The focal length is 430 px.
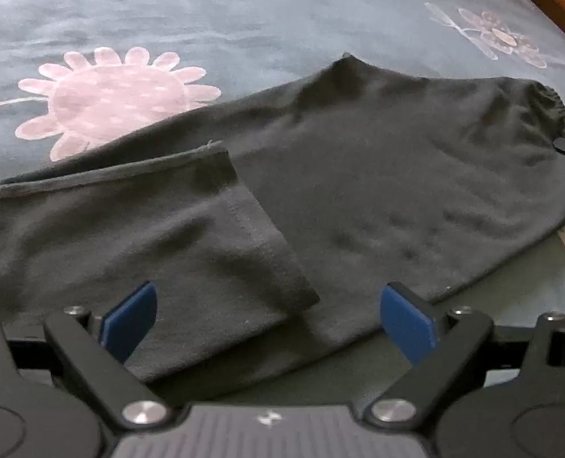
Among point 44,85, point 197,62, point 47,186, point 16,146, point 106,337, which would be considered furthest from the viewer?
point 197,62

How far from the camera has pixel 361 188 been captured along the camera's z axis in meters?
0.272

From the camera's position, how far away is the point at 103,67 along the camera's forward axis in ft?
0.938

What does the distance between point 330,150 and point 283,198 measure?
57mm

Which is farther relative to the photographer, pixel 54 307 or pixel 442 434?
pixel 54 307

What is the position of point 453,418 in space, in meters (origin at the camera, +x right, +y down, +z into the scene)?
(0.028, 0.031, 0.060)

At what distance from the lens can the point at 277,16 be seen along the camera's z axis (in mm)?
386

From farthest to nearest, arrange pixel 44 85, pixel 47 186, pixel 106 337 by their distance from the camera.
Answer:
pixel 44 85 → pixel 47 186 → pixel 106 337

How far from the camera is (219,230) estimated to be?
213 mm

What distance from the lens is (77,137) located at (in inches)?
9.55

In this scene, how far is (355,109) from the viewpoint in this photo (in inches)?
12.45

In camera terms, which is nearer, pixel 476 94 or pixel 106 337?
pixel 106 337

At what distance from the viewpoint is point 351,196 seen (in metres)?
0.264

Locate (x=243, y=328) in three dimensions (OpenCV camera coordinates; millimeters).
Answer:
(-17, 46, 190)

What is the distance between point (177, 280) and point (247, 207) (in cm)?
5.6

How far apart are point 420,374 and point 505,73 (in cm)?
52.2

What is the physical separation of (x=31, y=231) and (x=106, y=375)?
0.149 m

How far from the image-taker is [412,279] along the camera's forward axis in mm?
246

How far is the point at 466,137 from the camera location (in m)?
0.346

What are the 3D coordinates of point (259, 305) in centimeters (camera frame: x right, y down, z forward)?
(-1.1, 3.6, 19.8)

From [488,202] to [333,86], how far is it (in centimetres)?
15.4

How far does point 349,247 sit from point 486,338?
0.158 m

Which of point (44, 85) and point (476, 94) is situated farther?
point (476, 94)
